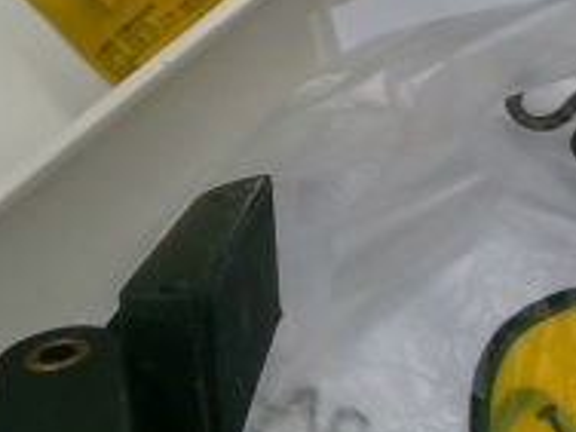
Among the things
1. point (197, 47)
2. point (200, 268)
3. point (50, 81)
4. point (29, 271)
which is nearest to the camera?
point (200, 268)

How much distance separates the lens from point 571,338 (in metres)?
0.182

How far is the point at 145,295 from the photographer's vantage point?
0.247 ft

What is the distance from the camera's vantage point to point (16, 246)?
0.187 meters

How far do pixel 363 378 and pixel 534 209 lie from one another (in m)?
0.074

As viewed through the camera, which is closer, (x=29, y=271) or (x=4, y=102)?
(x=29, y=271)

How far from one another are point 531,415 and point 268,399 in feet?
0.259

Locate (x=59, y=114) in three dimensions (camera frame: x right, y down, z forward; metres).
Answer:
(-0.088, -0.040, 0.283)

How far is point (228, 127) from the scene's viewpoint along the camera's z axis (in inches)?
8.04

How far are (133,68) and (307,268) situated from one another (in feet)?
0.254

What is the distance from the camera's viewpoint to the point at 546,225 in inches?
7.72

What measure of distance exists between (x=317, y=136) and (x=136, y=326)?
9.2 cm

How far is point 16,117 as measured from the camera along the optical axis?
29.1 cm

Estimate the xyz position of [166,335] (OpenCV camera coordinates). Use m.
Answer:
(-0.012, 0.013, 0.075)

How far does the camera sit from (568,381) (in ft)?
0.585

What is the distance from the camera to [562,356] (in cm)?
18.1

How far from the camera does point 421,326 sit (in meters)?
0.199

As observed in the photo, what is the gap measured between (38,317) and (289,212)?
80mm

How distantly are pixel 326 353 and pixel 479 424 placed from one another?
0.166 ft

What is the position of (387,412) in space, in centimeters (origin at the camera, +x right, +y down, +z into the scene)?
(2.9, 5.7, 19.3)

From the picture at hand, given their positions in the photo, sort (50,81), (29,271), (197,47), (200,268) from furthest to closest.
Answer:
(50,81)
(29,271)
(197,47)
(200,268)

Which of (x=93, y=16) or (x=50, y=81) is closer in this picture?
(x=93, y=16)
